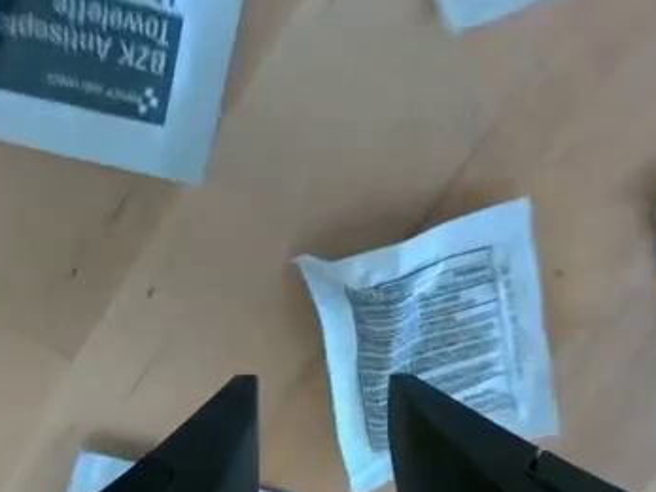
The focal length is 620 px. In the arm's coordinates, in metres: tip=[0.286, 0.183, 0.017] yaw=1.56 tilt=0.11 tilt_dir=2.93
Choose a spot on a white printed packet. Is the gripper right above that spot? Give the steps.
White printed packet: pixel (437, 341)
Going straight down, the gripper lands at: (325, 359)
Offset right in the image ≈ 0.025 m
Offset up in the image ≈ 0.004 m
Image right, in the arm's axes = (cos(yaw), sin(yaw)) = (cos(1.56), sin(1.56)) = (0.011, 1.000)
Image up, in the arm's axes = (-sin(yaw), cos(yaw)) = (-1.000, 0.011)
Move = offset right · image right + offset up · image up = 0.025 · (0.011, 1.000) + 0.004 · (-1.000, 0.011) = (-0.004, 0.025) m
Target = tip + move = (0.286, 0.183) + (-0.004, 0.025) = (0.282, 0.208) m
Length of the move = √((-0.004)² + 0.025²) = 0.025 m
Lined up (within 0.02 m)? 0.025 ≥ 0.02, so no
